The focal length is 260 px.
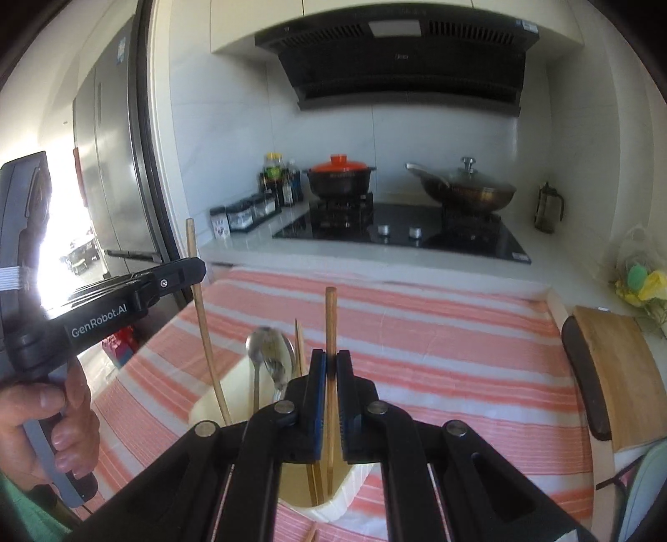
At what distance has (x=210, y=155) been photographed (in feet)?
2.45

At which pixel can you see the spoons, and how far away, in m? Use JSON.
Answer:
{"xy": [267, 353], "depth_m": 0.233}

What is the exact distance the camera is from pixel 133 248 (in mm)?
875

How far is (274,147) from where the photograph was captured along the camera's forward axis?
3.573ft

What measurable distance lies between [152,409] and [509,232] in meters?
1.06

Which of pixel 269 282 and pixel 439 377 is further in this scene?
pixel 269 282

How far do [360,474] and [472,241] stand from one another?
0.66m

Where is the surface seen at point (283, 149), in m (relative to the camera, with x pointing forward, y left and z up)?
(1.080, 0.215, 0.659)

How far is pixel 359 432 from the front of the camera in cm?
7.3

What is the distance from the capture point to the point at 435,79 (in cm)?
60.9

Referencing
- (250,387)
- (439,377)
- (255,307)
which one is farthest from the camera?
(255,307)

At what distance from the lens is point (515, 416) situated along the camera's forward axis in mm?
263

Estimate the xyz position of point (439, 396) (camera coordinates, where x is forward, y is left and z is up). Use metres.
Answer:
(0.326, -0.161, -0.158)

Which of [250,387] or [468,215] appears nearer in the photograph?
[250,387]

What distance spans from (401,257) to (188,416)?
1.800 feet

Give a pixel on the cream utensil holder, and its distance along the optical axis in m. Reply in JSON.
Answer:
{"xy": [207, 411], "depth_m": 0.220}

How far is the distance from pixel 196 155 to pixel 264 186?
369 millimetres

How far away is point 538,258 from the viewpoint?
1.776 feet

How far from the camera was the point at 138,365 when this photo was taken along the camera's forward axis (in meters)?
0.41
